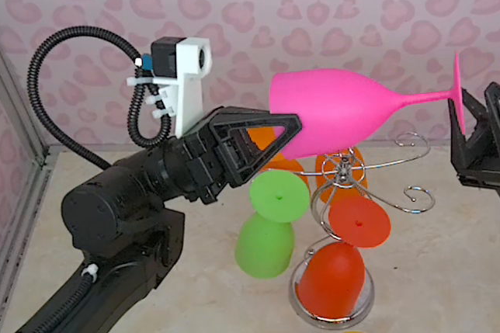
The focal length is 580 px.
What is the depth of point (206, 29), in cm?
105.4
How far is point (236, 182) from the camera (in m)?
0.54
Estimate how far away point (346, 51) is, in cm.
109.2
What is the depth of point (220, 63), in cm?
108.6
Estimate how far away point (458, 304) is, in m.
0.99
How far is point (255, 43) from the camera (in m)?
1.08
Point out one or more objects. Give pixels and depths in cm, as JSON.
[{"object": "green plastic wine glass", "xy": [278, 198], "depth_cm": 71.3}]
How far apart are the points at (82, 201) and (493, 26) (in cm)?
84.4
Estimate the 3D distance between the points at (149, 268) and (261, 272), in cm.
26.8
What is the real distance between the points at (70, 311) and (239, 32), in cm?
69.4
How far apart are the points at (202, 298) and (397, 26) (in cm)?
60.0
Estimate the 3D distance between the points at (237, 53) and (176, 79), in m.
0.60
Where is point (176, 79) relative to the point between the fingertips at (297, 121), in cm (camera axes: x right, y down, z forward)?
-10.7, -3.6, -0.8
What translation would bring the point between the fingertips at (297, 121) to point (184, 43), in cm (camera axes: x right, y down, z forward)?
-10.0, -6.8, -1.0
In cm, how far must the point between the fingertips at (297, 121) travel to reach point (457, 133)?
15.9
